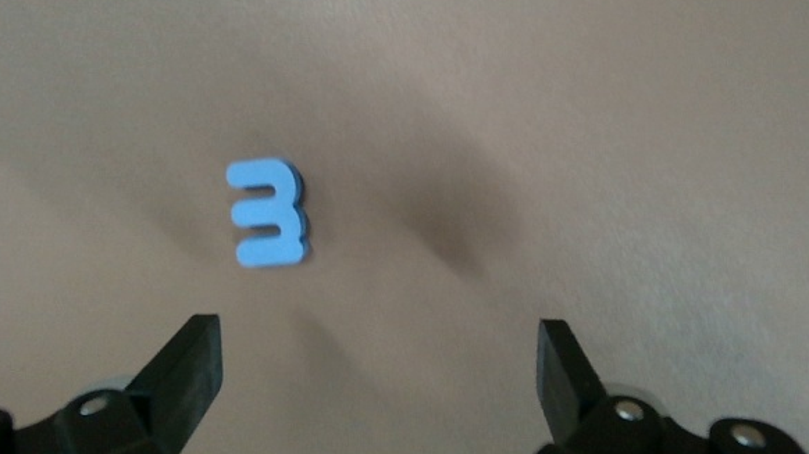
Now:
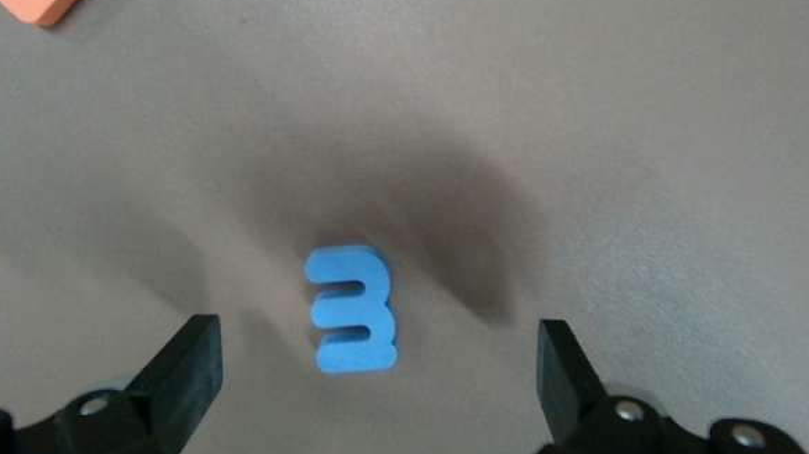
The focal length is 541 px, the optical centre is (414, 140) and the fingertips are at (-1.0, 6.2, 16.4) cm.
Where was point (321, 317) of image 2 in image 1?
[239, 217]
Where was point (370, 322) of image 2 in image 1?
[280, 222]
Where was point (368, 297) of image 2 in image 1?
[278, 200]
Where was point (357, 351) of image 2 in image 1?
[270, 248]
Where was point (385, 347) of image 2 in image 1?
[293, 244]
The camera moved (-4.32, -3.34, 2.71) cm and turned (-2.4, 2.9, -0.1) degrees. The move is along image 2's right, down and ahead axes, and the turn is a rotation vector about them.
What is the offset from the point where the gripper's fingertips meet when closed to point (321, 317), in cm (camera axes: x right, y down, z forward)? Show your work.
In image 1: (239, 217)
Lens distortion: small
Without the rotation = (239, 217) rotated by (2.4, -2.9, 0.1) degrees = (209, 195)
Disparity in y = 195 − 317 = -122 px
Pixels from centre = 195 − 140 = 55 px
Depth = (focal length × move down − pixels from centre × move ahead) ÷ disparity = (541 × (-3.34) − 55 × 2.71) ÷ (-122) = (-1806.94 − 149.05) ÷ (-122) = -1955.99 ÷ (-122) = 16.0 cm
Right of the camera = (x − centre x) × depth ÷ focal length = (321 − 414) × 16.0 ÷ 541 = -2.8 cm
Down from the camera = (y − centre y) × depth ÷ focal length = (317 − 140) × 16.0 ÷ 541 = 5.2 cm
From the fingertips = (right, down, depth) − fingertips = (-2.8, 5.2, 16.0) − (-1.0, 6.2, 16.4) = (-1.8, -1.0, -0.4) cm
Is that point where the fingertips would close? yes
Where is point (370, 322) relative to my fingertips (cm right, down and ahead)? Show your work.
In image 1: (280, 222)
Lens distortion: small
Without the rotation = (280, 222) rotated by (2.4, -2.9, 0.1) degrees = (251, 200)
Disparity in y = 200 − 322 = -122 px
Pixels from centre = 200 − 140 = 60 px
Depth = (focal length × move down − pixels from centre × move ahead) ÷ disparity = (541 × (-3.34) − 60 × 2.71) ÷ (-122) = (-1806.94 − 162.6) ÷ (-122) = -1969.54 ÷ (-122) = 16.1 cm
Right of the camera = (x − centre x) × depth ÷ focal length = (370 − 414) × 16.1 ÷ 541 = -1.3 cm
Down from the camera = (y − centre y) × depth ÷ focal length = (322 − 140) × 16.1 ÷ 541 = 5.4 cm
From the fingertips = (right, down, depth) − fingertips = (-1.3, 5.4, 16.1) − (-1.0, 6.2, 16.4) = (-0.3, -0.8, -0.3) cm
Is that point where the fingertips would close? yes
